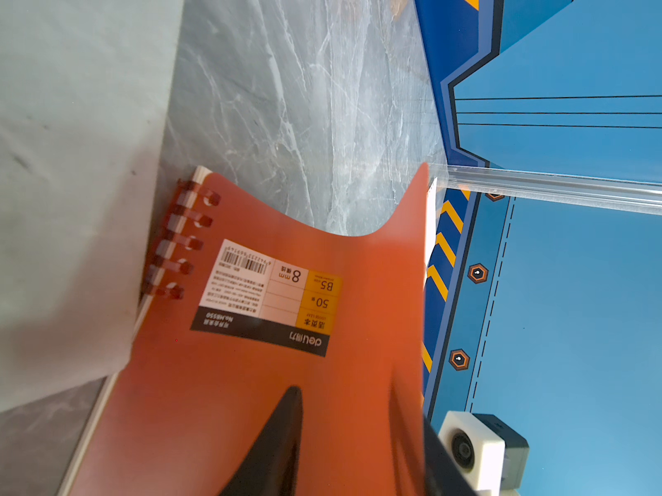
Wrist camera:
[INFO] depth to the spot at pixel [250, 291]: 14.0 centimetres.
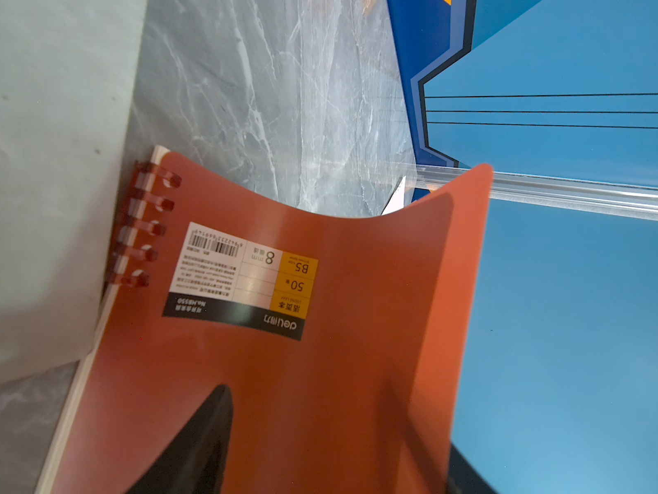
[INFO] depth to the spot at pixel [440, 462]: 6.9 centimetres.
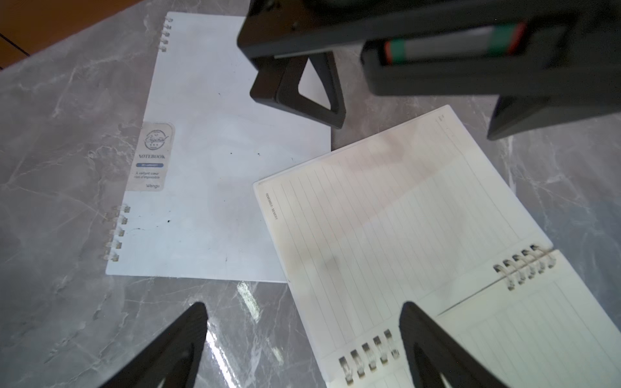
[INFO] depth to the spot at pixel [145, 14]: 26.4 centimetres.
